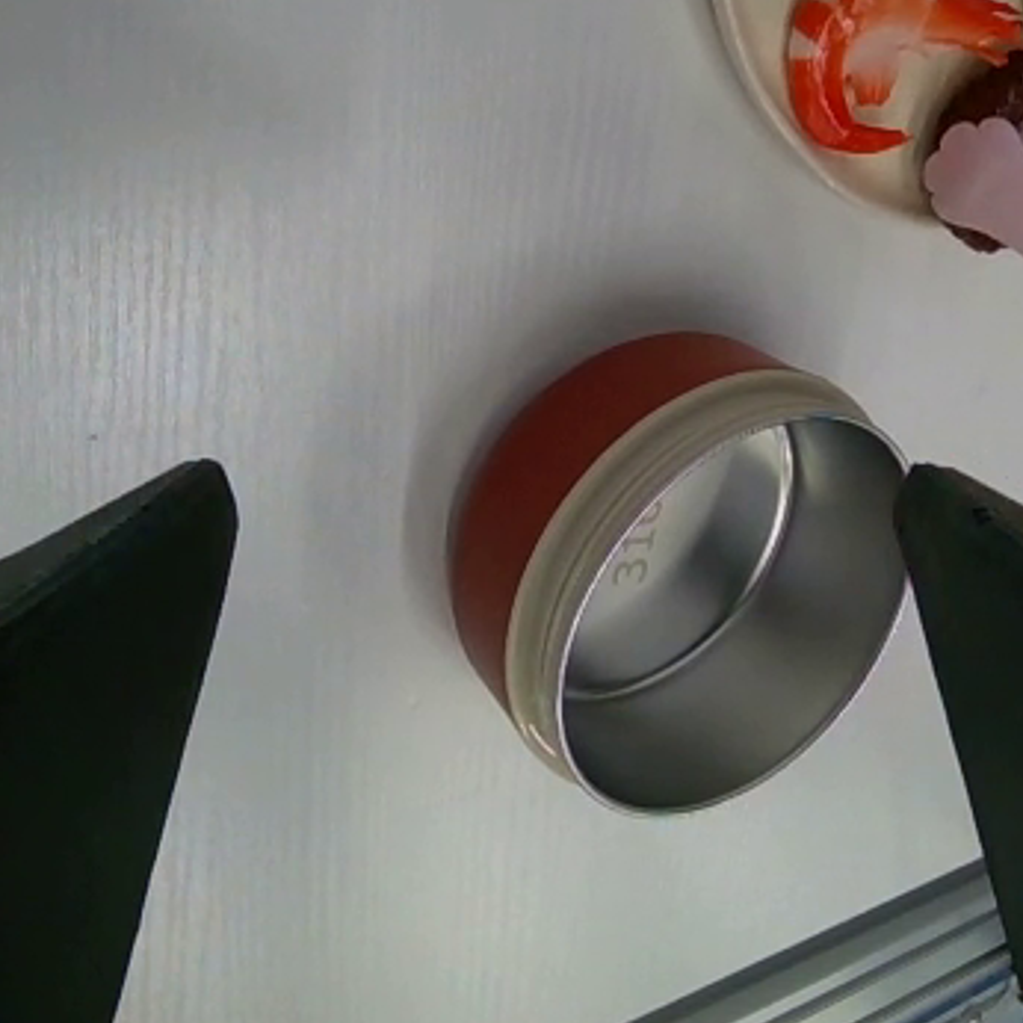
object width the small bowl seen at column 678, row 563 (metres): 0.11
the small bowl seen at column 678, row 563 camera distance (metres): 0.32
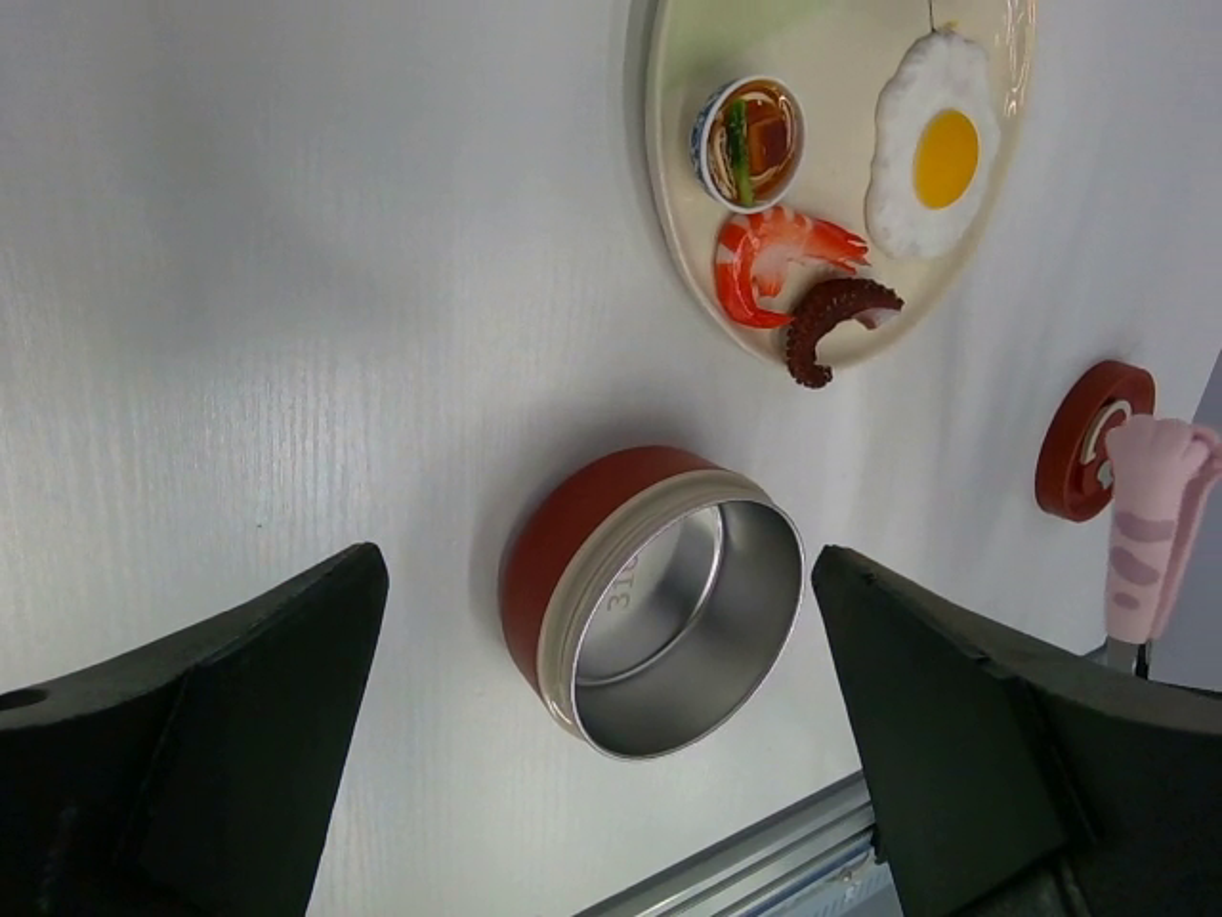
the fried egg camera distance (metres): 0.31
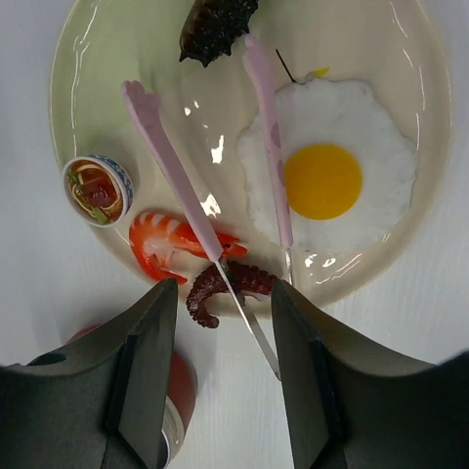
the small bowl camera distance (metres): 0.20
